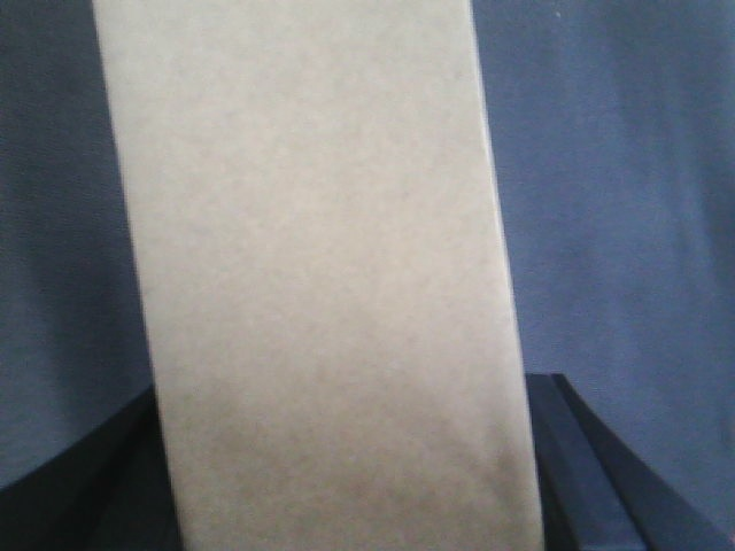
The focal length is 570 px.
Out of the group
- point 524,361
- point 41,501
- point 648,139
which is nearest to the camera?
point 41,501

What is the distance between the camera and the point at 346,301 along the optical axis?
0.077 metres

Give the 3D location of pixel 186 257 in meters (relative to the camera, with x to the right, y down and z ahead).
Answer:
(-0.023, 0.001, 0.079)

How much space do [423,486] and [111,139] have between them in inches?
8.65

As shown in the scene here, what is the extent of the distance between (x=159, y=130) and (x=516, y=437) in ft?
0.209

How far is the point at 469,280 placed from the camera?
0.252 ft

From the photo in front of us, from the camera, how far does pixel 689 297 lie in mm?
427

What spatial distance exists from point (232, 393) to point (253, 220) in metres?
0.024

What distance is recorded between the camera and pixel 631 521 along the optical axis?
0.208ft

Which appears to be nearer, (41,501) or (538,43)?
(41,501)

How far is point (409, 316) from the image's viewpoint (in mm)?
77

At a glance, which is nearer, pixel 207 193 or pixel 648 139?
pixel 207 193

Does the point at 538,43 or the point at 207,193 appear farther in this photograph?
the point at 538,43

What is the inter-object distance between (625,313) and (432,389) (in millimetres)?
372

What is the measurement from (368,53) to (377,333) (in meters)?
0.038

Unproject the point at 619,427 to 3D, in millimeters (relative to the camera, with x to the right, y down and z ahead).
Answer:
(184, 123, 400)

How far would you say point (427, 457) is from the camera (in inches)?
2.99

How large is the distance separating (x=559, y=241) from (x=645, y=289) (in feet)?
0.261

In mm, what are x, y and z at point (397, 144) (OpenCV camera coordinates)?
(6, -15, 78)

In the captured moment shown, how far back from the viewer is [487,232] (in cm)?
7.7

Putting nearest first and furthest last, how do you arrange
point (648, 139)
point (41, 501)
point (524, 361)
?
point (41, 501) → point (524, 361) → point (648, 139)

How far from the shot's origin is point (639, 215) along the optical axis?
41.7 cm

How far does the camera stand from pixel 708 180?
1.584ft
